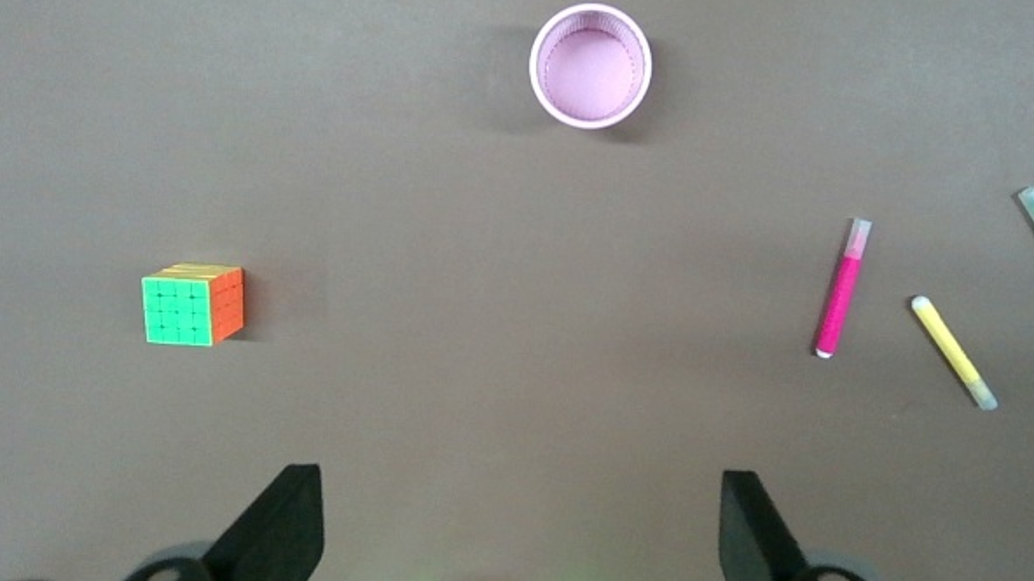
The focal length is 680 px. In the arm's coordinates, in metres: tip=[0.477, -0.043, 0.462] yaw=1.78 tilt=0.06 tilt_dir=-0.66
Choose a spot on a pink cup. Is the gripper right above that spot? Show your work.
Pink cup: pixel (537, 68)
Spot straight below the gripper: (576, 259)
Error right in the picture ≈ -0.024 m
Error up in the picture ≈ 0.157 m
Picture right, in the arm's axes = (cos(yaw), sin(yaw)) = (cos(1.78), sin(1.78)) = (-0.208, 0.978)
Picture up, in the arm's axes = (-sin(yaw), cos(yaw)) = (-0.978, -0.208)
Move = error right · picture right + error up · picture up = -0.024 · (-0.208, 0.978) + 0.157 · (-0.978, -0.208) = (-0.149, -0.056) m
Goal = tip + move = (0.477, -0.043) + (-0.149, -0.056) = (0.328, -0.099) m
Length of the move = √((-0.149)² + (-0.056)²) = 0.159 m
Lined up (within 0.02 m)? 0.159 ≥ 0.02, so no
